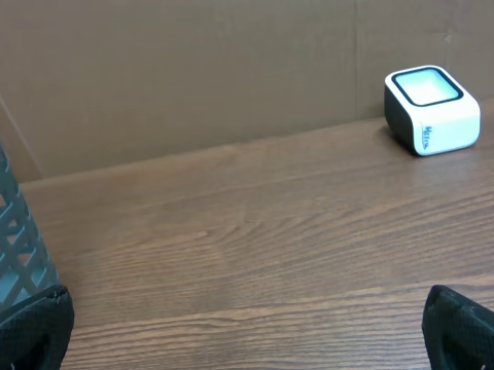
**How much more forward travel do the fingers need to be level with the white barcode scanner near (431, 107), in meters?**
0.367 meters.

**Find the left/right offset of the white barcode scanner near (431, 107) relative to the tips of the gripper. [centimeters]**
24.7 centimeters right.

